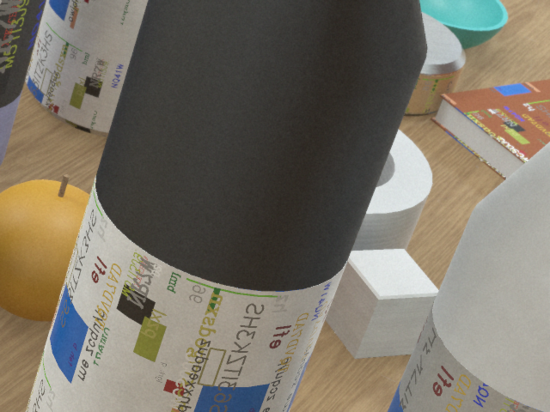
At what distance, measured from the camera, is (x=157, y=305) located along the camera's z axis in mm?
592

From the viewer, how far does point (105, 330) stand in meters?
0.606

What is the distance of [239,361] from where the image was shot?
1.975ft

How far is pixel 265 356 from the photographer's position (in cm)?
60.6

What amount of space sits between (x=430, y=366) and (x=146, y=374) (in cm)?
9.2

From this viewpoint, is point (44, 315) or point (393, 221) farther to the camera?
point (393, 221)

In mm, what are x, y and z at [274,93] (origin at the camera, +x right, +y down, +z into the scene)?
(0, -33, 549)

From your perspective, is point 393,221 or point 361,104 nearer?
point 361,104

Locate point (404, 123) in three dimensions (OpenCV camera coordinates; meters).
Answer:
(0.074, -0.047, 1.069)

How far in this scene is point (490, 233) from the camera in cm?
58.6

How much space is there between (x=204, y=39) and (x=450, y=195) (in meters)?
0.479

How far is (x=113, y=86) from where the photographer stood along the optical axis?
93.2cm

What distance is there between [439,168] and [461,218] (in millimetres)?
49

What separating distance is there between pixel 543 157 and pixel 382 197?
11.98 inches

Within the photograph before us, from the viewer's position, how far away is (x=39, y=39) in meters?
0.949

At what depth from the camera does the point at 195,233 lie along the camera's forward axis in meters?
0.576
